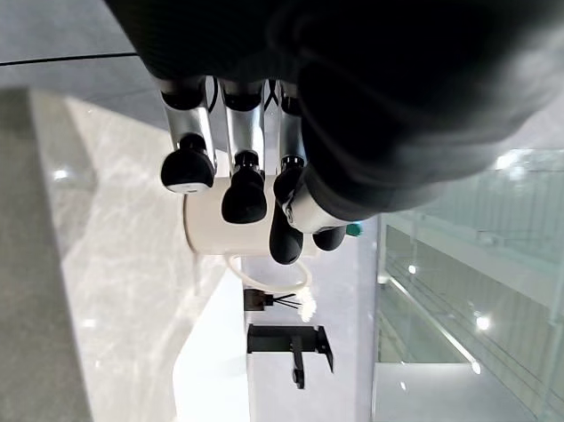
- the depth at point (x=116, y=308)?
- 15.9 centimetres.
- Determine the distance from point (x=16, y=110) to point (x=116, y=308).
- 10.7 centimetres.
- is point (x=16, y=110) closer than 5.6 centimetres to the camera
(yes/no)
- No.
- Can you tell me which is farther away, point (x=140, y=163) or point (x=61, y=349)?
- Point (x=140, y=163).
- How far would I have to move to get from point (x=298, y=63) to point (x=247, y=140) in a straight line?
- 10.2 centimetres.
- How far apart are point (x=28, y=220) and point (x=140, y=163) in real space, point to point?
- 6.7 centimetres.
- Is point (x=247, y=140) more than 10 centimetres from where the picture was taken? (yes/no)
- Yes.
